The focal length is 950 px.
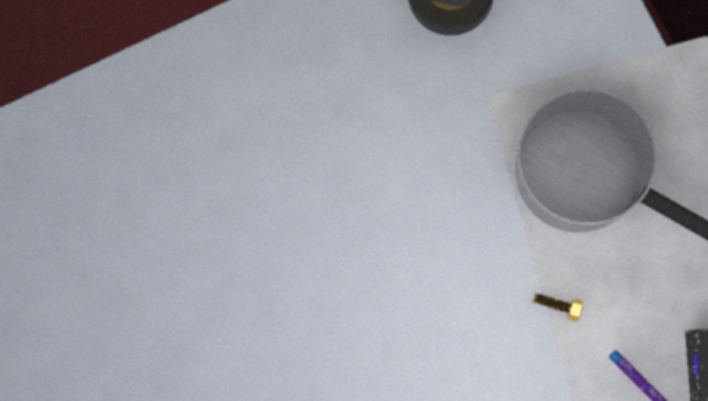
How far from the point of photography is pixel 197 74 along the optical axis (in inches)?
51.69

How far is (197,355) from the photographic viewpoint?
4.107 ft

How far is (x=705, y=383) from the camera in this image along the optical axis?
1090 mm

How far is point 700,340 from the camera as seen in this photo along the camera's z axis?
3.634 ft

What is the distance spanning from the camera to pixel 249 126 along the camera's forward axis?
1.293 metres

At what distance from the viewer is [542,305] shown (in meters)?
1.200

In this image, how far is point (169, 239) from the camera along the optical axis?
1281mm

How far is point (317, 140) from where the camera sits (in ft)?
4.199

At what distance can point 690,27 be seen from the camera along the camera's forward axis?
1898mm

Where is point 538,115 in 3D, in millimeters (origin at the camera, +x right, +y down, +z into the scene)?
(232, -107, 1181)

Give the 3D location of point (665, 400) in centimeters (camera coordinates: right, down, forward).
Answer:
(39.3, 25.2, 116.2)

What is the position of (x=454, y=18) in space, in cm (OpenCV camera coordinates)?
(13.3, -23.9, 125.0)
